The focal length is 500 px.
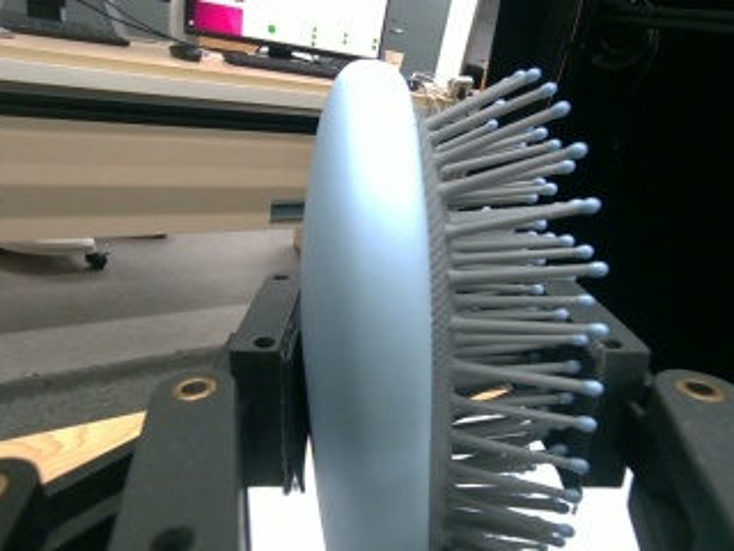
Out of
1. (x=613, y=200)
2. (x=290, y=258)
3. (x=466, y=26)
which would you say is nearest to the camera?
(x=613, y=200)

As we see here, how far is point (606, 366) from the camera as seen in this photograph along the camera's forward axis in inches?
3.18

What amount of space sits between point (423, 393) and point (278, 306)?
0.120 ft

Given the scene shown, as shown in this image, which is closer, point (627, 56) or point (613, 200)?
point (627, 56)

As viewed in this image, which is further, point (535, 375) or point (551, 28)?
point (551, 28)

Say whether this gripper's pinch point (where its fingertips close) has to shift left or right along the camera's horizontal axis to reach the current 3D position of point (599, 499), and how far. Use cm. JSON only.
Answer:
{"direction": "right", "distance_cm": 15.2}

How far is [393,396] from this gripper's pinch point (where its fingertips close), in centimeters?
4.5

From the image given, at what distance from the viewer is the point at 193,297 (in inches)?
64.57

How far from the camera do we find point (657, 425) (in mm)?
71

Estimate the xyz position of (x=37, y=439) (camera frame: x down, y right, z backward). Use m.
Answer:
(0.109, -0.220, -0.327)

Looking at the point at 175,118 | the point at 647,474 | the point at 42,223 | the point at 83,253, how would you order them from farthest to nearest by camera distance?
the point at 83,253, the point at 42,223, the point at 175,118, the point at 647,474

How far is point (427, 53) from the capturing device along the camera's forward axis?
4.945 m

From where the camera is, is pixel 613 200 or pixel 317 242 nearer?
pixel 317 242

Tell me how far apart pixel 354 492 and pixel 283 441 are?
0.015 metres

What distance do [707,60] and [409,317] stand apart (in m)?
1.325

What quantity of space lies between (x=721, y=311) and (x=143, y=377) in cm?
138.8

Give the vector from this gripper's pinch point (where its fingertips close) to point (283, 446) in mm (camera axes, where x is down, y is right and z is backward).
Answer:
(20, -22, 32)

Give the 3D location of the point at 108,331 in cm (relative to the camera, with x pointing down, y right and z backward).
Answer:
(16.0, -73.3, -140.1)

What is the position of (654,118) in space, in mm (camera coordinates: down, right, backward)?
(-378, 692, -1196)

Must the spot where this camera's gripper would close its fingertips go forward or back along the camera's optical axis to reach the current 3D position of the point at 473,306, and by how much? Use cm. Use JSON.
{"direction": "back", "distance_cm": 2.7}

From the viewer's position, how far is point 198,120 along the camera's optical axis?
0.889 meters

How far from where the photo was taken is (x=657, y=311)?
1.232 m

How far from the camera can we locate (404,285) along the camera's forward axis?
69 millimetres

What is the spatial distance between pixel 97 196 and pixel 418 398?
129.2cm

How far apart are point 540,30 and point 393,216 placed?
1.320 meters

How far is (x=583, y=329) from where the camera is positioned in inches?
3.26

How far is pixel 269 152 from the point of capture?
131.9cm
